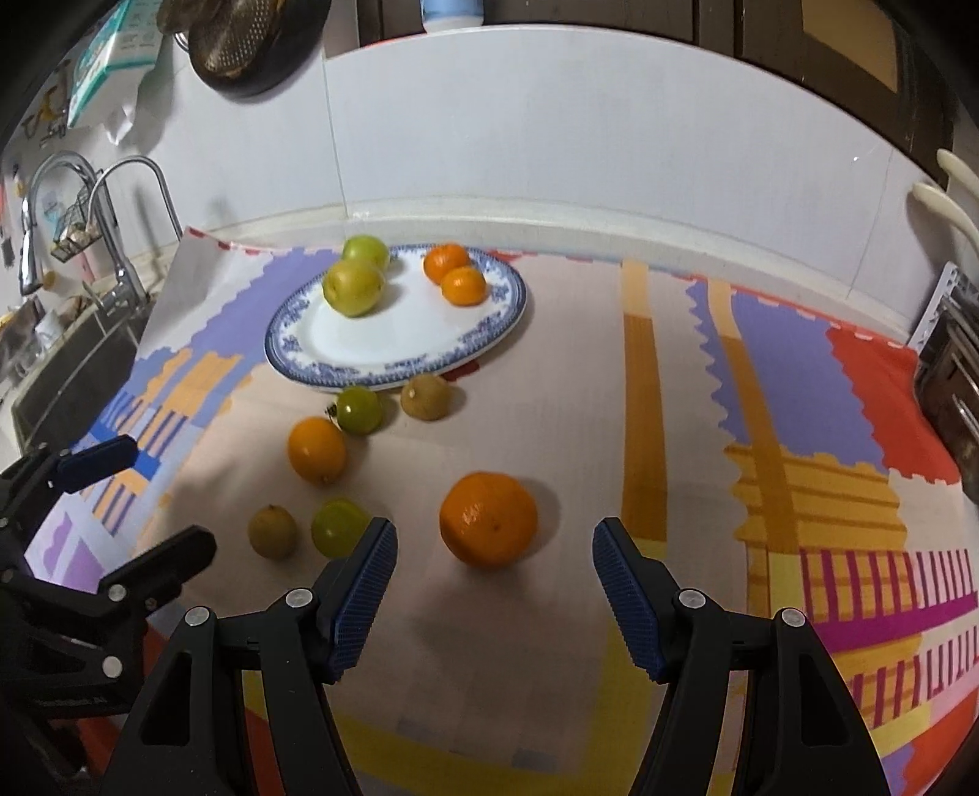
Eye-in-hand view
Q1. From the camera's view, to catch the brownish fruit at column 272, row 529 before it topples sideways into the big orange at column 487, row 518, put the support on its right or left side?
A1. right

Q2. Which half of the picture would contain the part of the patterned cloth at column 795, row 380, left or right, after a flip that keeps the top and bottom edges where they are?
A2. left

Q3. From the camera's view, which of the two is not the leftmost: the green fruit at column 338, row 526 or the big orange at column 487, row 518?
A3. the big orange

